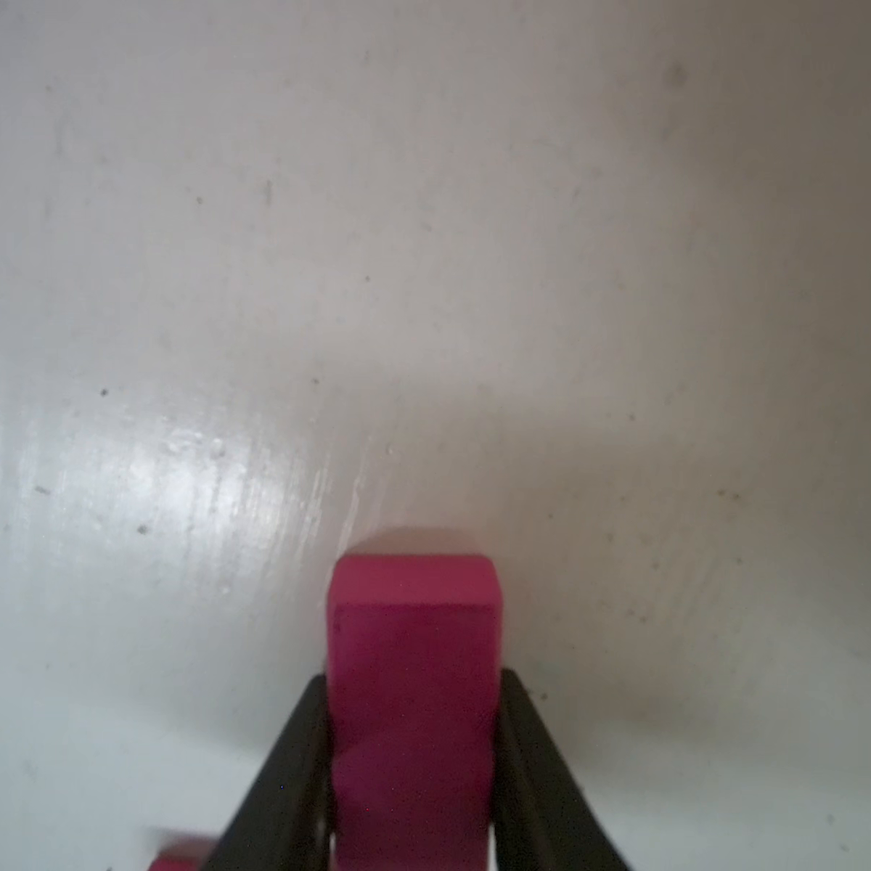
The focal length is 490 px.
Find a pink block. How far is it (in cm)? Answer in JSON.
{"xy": [410, 609], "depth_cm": 7.6}
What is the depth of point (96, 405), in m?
0.086
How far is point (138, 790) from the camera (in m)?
0.104
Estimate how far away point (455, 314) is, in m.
0.086
